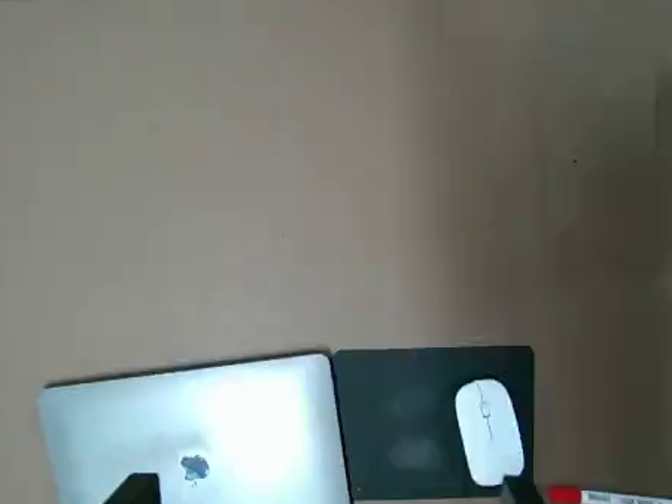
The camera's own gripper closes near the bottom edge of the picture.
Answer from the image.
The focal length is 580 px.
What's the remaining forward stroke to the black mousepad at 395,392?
About 43.4 cm

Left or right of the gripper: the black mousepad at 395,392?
Right

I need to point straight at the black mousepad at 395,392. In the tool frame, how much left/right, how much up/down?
Right: 3.1 cm and down: 10.5 cm

